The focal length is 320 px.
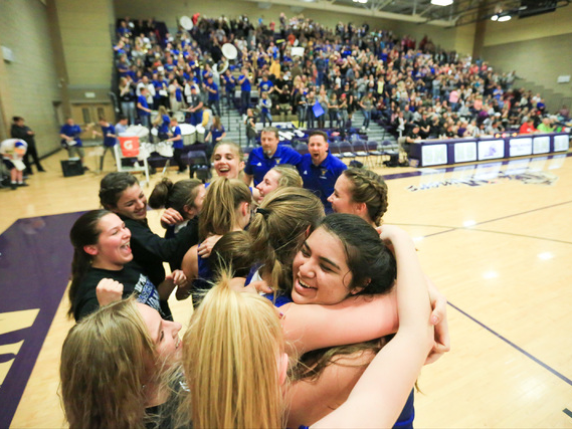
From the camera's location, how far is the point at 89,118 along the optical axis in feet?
54.0

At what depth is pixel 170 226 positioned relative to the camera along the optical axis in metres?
2.46

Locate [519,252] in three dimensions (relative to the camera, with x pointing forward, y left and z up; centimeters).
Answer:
(464, -338, -55)

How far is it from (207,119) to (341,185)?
31.1 feet

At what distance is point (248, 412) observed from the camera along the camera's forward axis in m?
0.72

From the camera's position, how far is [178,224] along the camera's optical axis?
2447mm

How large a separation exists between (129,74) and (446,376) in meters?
14.1

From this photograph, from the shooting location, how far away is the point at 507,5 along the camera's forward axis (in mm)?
21180

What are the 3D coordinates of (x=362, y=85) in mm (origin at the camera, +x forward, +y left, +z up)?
(15670, -3736, 6288)

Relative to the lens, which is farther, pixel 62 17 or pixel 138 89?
pixel 62 17

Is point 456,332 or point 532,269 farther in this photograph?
point 532,269

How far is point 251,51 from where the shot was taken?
1601 centimetres

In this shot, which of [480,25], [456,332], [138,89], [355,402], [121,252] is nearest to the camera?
[355,402]

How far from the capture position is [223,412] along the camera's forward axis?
0.71 meters

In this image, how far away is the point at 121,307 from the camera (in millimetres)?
1054

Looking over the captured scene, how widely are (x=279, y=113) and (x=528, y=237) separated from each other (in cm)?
1163

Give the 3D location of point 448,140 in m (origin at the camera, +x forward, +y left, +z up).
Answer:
(11.29, -5.74, 2.62)

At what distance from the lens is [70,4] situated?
15253 millimetres

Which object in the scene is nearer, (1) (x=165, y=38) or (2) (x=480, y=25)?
(1) (x=165, y=38)

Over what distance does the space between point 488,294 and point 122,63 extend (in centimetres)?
1533

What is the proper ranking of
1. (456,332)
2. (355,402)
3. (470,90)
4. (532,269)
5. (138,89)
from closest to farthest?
1. (355,402)
2. (456,332)
3. (532,269)
4. (138,89)
5. (470,90)

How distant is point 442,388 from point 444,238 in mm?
3162

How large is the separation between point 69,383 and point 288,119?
15.4 meters
